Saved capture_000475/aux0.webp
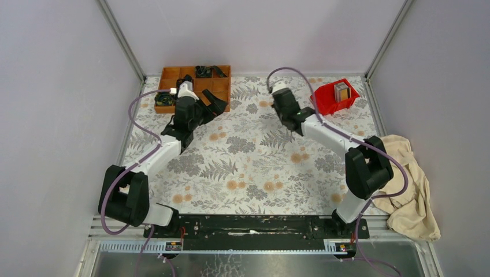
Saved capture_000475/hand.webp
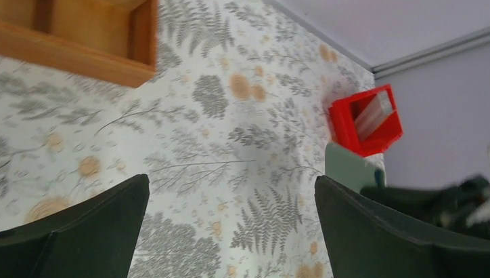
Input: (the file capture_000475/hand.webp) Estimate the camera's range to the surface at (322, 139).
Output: Looks like 22.4 inches.
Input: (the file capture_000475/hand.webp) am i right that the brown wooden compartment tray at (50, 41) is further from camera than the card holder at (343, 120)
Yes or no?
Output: No
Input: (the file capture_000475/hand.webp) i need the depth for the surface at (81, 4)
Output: I'd estimate 11.3 inches.
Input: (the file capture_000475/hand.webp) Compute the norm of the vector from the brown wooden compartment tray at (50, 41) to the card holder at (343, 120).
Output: Straight line: 19.2 inches.
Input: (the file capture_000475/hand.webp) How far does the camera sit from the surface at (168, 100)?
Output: Estimated at 13.5 inches.
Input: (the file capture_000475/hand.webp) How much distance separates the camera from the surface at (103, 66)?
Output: The camera is 10.4 inches from the surface at (103, 66).
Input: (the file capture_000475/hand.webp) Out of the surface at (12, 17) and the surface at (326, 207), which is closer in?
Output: Looks like the surface at (326, 207).
